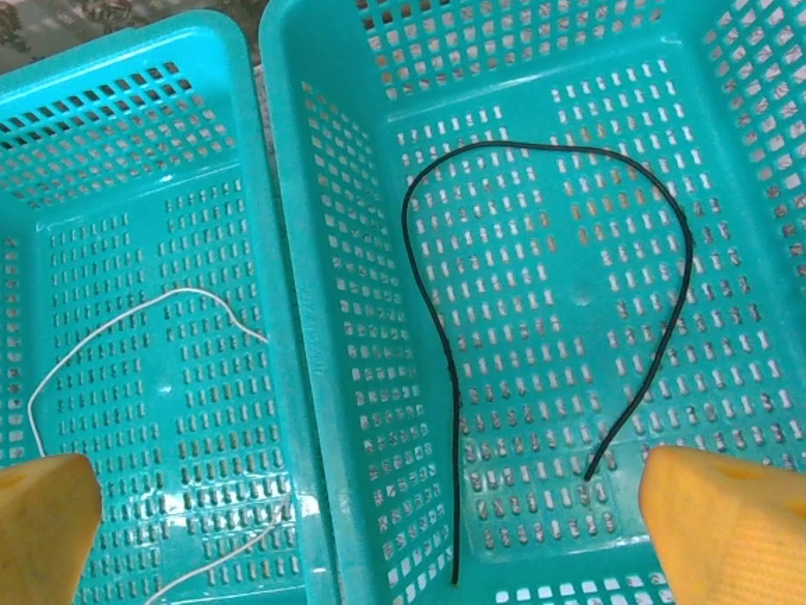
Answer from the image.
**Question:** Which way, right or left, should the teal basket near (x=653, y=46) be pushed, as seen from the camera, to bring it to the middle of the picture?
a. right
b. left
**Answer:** b

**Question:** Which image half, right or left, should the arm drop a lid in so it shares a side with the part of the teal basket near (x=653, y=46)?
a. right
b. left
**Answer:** a

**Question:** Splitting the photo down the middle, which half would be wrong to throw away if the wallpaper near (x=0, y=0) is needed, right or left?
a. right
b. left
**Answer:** b

